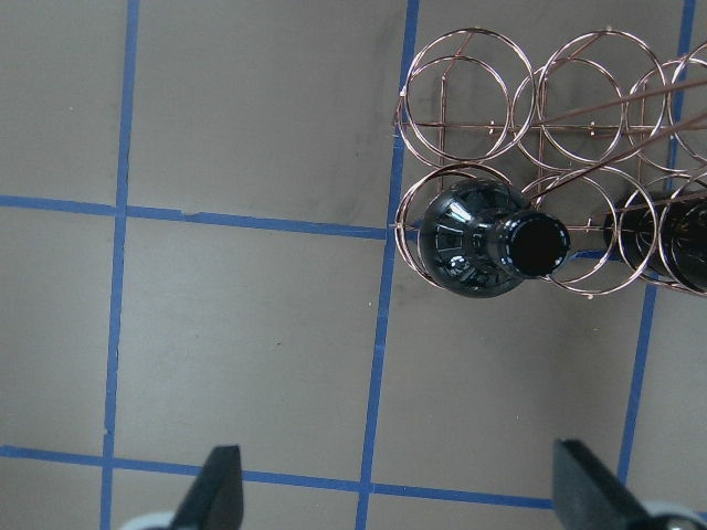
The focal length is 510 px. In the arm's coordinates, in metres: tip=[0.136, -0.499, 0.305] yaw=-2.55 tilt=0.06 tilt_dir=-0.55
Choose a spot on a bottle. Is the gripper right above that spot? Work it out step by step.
Bottle: pixel (484, 242)
Going straight down, the gripper lands at: (378, 315)
Gap right in the picture ~ 0.050 m
Gap up in the picture ~ 0.065 m
Picture right, in the arm's axes = (cos(yaw), sin(yaw)) = (cos(-2.55), sin(-2.55)) = (-0.830, -0.558)
Picture up, in the arm's axes = (-sin(yaw), cos(yaw)) = (0.558, -0.830)
Move = gap right * picture right + gap up * picture up = 0.050 * (-0.830, -0.558) + 0.065 * (0.558, -0.830) = (-0.005, -0.082) m
Goal = tip + move = (0.136, -0.499) + (-0.005, -0.082) = (0.131, -0.581) m
Distance to move = sqrt((-0.005)**2 + (-0.082)**2) = 0.082 m
Lined up (within 0.02 m)? 0.082 >= 0.02, so no
